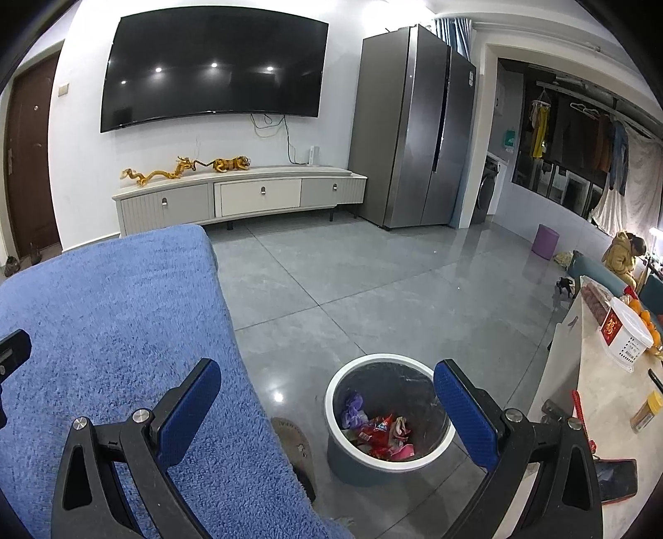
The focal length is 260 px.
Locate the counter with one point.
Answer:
[600,398]

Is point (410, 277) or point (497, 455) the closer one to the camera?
point (497, 455)

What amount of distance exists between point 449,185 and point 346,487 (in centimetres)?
239.3

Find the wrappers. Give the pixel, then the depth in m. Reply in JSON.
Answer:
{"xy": [379, 431], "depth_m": 0.476}

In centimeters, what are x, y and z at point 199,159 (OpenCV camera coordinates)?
(-86.2, -87.8, 141.4)

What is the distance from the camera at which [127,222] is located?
111.0 cm

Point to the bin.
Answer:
(387,458)

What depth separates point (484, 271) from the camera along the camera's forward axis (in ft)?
5.168

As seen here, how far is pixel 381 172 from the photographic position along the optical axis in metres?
1.795

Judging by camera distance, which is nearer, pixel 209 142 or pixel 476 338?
pixel 476 338

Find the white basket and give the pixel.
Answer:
(625,331)

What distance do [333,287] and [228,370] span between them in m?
1.005

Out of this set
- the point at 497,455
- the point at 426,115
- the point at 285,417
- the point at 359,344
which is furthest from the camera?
the point at 426,115

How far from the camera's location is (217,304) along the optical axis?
0.893 ft

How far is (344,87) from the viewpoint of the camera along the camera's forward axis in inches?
64.73

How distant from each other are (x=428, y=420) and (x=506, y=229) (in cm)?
366.4

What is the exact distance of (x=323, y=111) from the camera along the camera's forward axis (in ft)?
5.566

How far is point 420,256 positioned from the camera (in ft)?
5.300

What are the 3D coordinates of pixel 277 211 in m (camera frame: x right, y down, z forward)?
(-0.341, -0.528, 1.680)

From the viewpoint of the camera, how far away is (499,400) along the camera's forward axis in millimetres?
689

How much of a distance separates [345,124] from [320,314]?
1.738m
